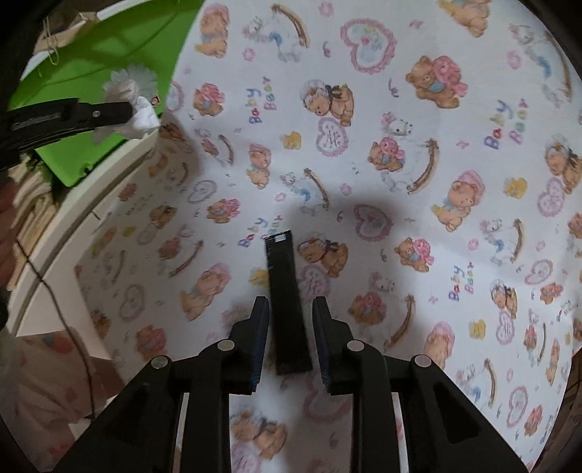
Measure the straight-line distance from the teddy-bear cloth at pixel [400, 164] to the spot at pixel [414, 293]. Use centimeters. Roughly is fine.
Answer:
9 cm
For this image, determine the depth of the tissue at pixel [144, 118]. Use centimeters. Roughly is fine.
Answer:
13 cm
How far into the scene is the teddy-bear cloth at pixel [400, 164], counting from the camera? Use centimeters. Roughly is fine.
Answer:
12 cm
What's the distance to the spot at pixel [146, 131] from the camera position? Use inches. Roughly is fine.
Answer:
5 in
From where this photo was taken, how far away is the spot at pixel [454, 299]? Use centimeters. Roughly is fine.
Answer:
13 cm
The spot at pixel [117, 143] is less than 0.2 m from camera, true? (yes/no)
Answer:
no
